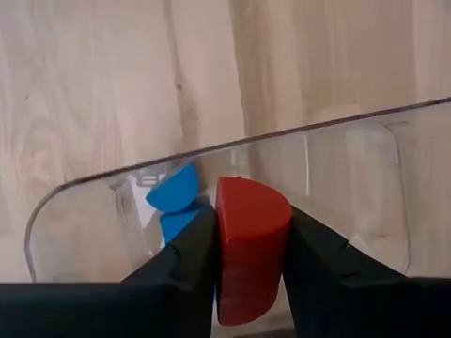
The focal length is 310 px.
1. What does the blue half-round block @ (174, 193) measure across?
2.4 cm
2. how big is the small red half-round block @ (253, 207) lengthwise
4.4 cm
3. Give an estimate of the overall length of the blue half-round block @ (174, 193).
3.5 cm
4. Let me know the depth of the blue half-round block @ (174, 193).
20.5 cm
